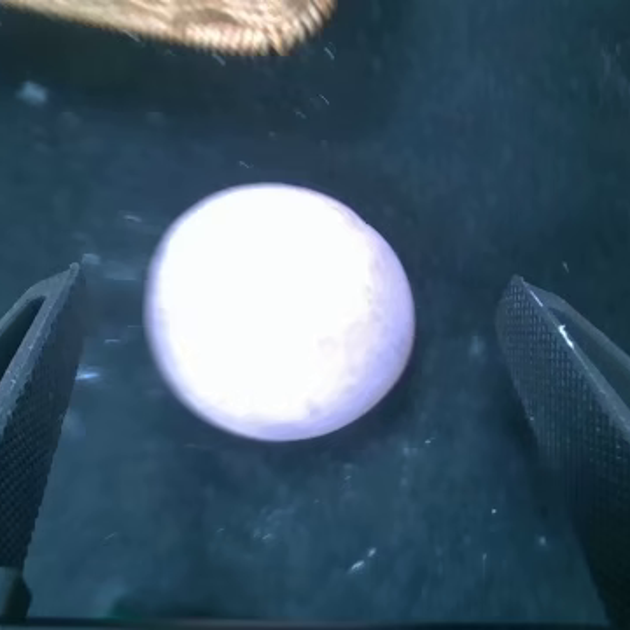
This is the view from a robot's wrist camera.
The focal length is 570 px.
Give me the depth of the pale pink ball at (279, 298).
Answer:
0.129 meters
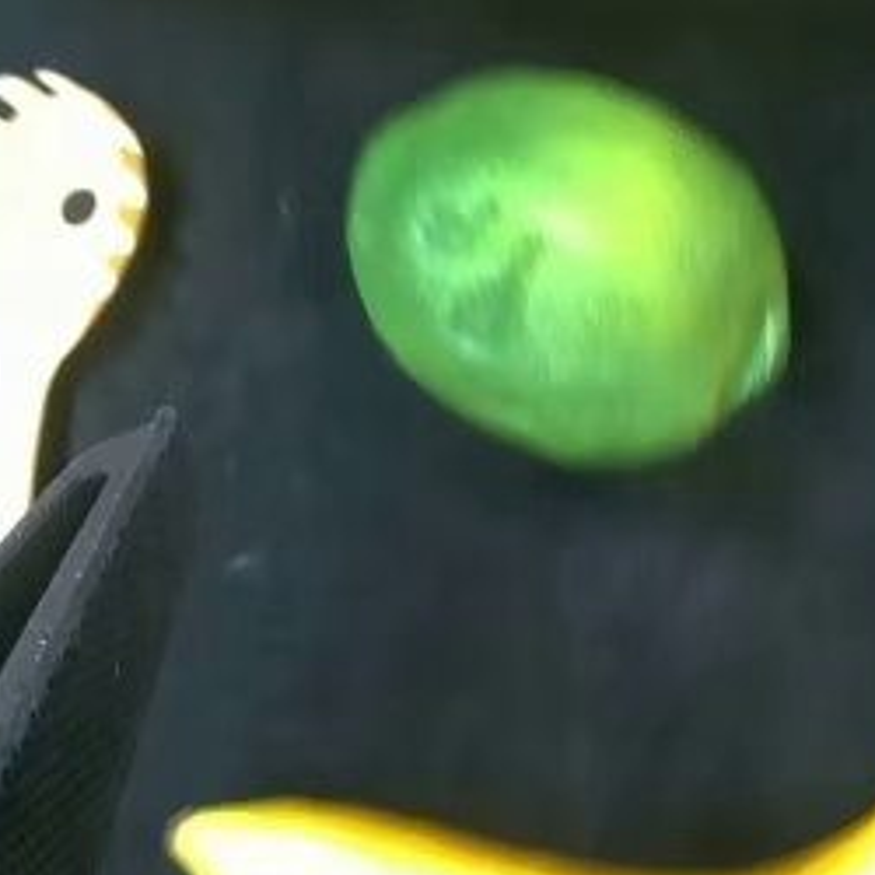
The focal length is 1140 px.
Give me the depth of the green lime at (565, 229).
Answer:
0.183 meters
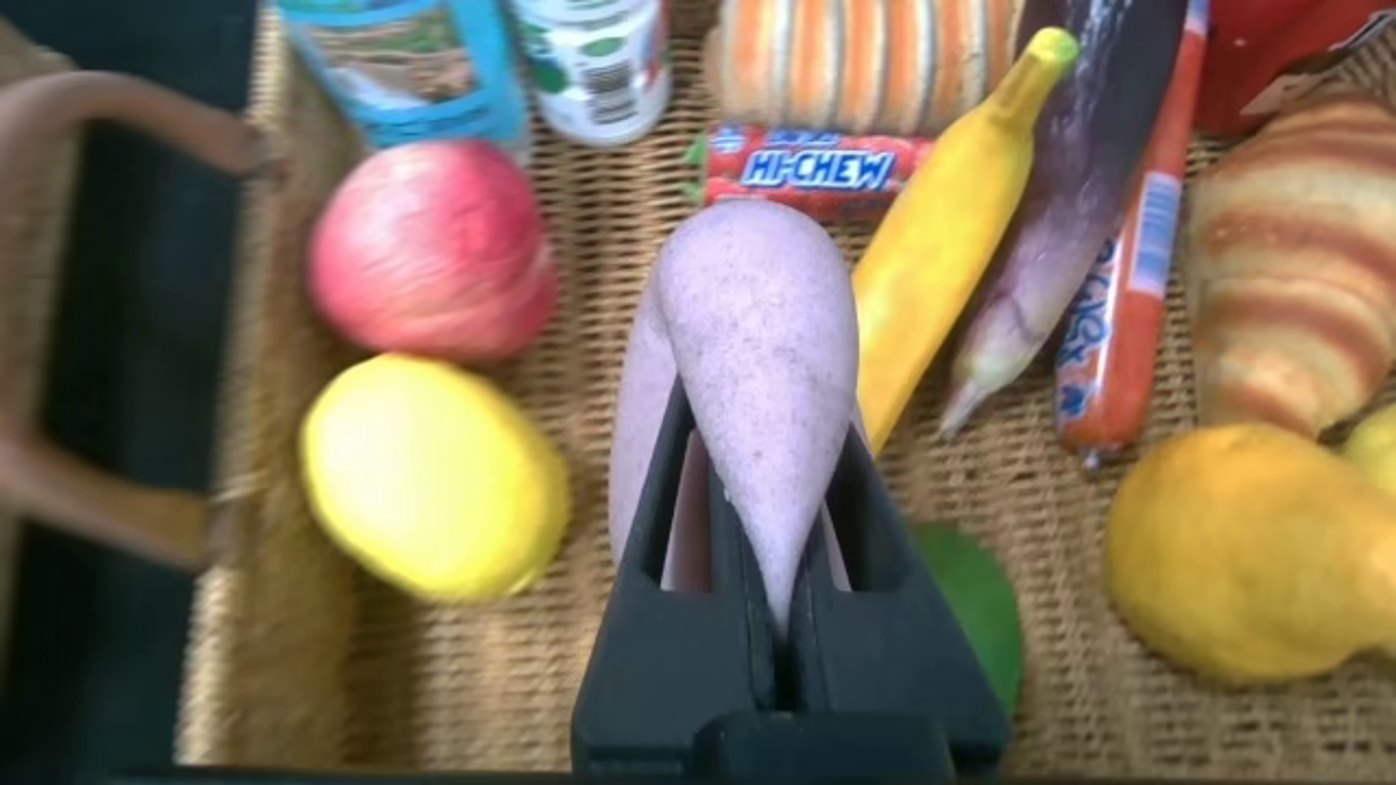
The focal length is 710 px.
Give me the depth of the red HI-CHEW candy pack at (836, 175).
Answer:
0.245 meters
